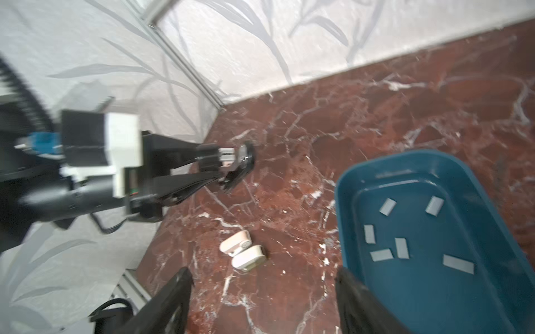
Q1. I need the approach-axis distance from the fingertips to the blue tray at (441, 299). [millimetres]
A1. 77 millimetres

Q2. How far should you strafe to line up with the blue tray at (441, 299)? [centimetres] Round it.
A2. 23 centimetres to the right

